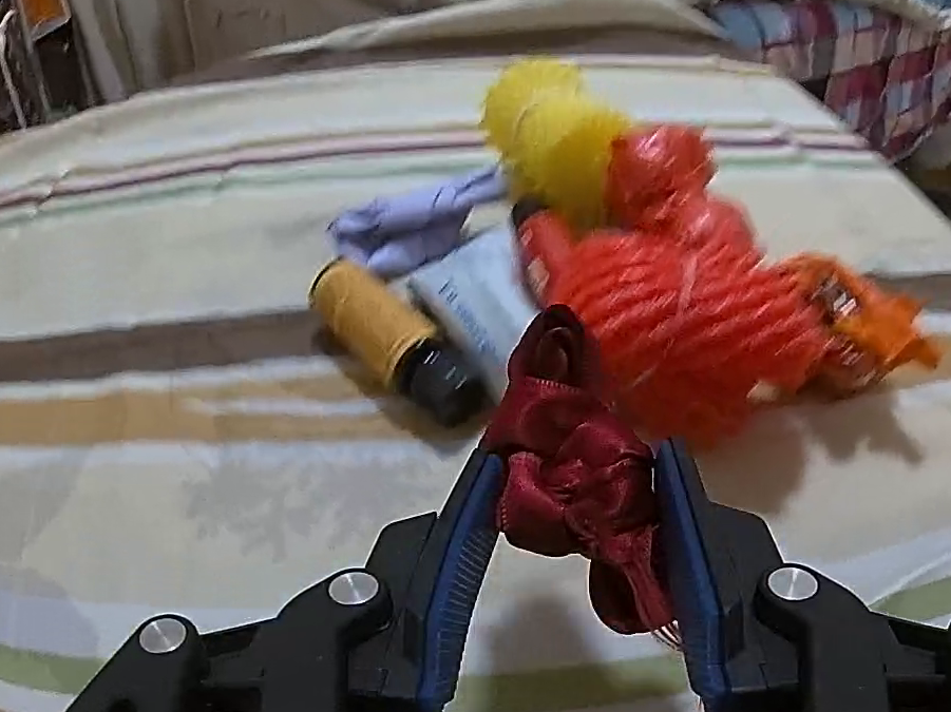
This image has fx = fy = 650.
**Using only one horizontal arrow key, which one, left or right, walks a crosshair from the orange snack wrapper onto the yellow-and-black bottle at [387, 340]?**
left

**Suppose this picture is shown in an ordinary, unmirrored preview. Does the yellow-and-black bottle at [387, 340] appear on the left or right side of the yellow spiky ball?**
left

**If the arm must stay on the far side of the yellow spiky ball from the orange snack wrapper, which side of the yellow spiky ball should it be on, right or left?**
left

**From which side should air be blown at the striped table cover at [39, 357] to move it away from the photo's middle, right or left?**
right

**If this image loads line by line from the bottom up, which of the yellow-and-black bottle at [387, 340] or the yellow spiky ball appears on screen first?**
the yellow-and-black bottle

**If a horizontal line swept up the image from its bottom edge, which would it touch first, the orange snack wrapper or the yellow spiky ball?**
the orange snack wrapper

